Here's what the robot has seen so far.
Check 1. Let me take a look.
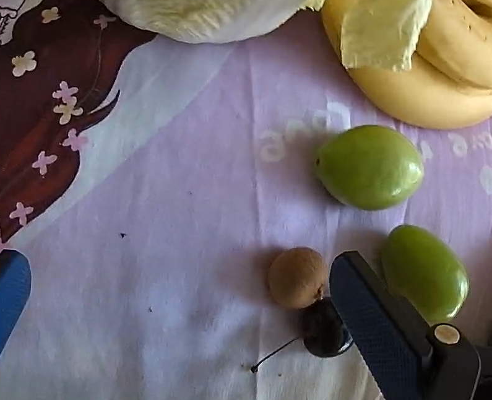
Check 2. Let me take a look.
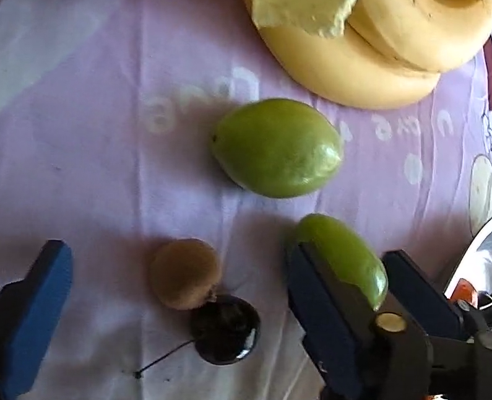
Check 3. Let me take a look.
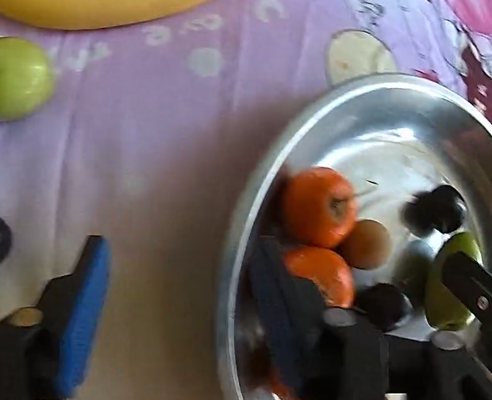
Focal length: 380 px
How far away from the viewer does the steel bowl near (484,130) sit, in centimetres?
approx. 20.9 centimeters
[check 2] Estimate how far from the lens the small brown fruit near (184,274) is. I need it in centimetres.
approx. 12.3 centimeters
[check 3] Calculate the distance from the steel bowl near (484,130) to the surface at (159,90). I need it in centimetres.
approx. 20.3 centimeters
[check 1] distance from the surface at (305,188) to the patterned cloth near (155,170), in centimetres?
approx. 6.8 centimeters
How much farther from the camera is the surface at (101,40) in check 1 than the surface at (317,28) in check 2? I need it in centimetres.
7.0 centimeters
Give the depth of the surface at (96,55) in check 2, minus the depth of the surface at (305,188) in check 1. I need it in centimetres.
-4.9 centimeters
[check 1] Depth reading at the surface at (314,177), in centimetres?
approx. 17.5 centimeters
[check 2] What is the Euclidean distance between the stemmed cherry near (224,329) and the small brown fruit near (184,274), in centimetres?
approx. 2.8 centimeters
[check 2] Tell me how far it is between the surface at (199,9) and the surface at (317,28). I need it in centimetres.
approx. 7.7 centimeters
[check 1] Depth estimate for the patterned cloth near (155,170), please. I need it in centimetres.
approx. 15.7 centimeters
